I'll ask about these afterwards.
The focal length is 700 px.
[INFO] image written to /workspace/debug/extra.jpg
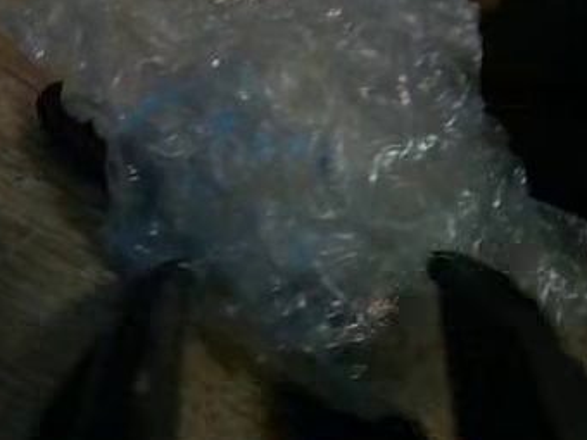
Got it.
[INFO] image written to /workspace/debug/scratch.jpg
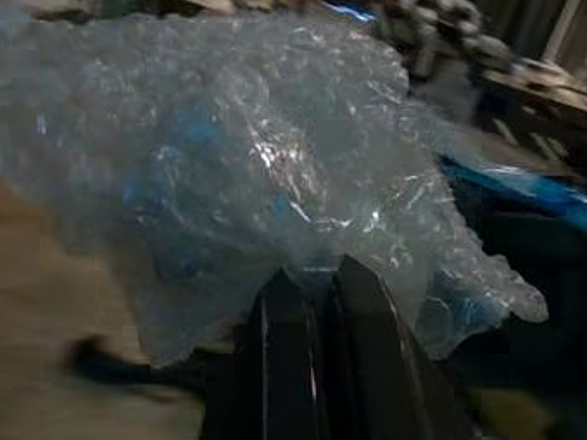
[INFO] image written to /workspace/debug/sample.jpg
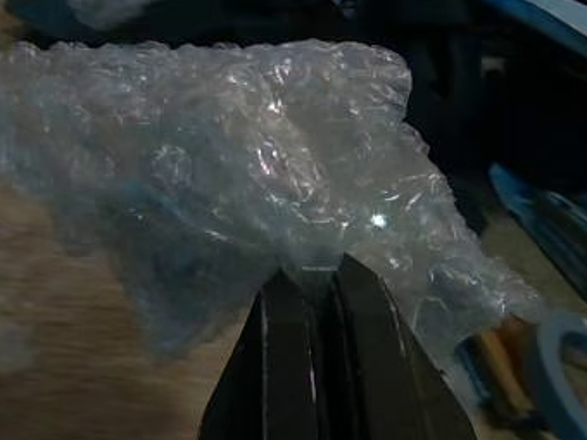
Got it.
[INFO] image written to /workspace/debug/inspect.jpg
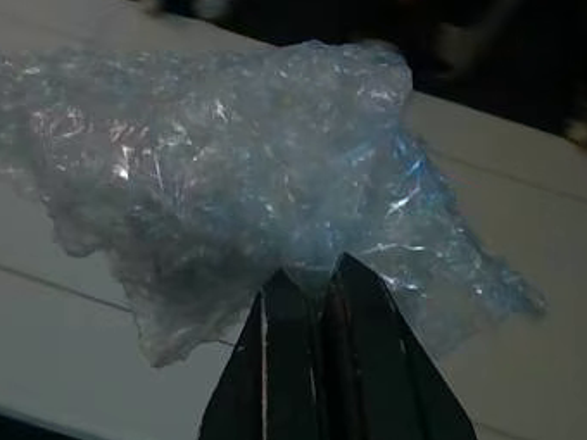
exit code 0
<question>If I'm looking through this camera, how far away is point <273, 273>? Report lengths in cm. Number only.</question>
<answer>10.9</answer>
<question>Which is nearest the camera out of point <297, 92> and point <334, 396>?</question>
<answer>point <334, 396></answer>
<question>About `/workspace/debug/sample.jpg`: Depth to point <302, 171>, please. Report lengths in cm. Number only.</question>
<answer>11.6</answer>
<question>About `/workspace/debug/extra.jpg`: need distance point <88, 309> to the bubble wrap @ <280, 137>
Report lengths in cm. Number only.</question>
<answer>4.7</answer>
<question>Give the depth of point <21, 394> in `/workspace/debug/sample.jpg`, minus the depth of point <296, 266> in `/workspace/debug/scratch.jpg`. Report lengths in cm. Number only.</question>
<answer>9.2</answer>
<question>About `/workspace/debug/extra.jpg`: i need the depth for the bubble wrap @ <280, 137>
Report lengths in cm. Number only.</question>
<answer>10.1</answer>
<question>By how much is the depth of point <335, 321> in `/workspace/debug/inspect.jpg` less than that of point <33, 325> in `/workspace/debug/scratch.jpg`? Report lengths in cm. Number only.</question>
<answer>20.6</answer>
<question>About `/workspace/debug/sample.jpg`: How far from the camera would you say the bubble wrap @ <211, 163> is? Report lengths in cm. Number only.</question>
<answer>11.3</answer>
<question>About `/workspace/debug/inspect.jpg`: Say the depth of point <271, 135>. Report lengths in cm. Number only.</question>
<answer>11.8</answer>
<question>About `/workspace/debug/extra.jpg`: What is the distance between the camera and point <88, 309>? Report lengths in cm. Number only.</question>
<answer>12.1</answer>
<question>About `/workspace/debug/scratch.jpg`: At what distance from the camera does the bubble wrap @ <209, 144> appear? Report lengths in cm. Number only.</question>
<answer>11.8</answer>
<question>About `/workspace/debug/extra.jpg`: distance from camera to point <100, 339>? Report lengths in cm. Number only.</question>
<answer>8.4</answer>
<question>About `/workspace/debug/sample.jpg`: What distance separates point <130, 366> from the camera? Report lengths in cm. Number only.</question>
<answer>21.7</answer>
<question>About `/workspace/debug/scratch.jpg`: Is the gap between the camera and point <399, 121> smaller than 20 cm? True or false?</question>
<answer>true</answer>
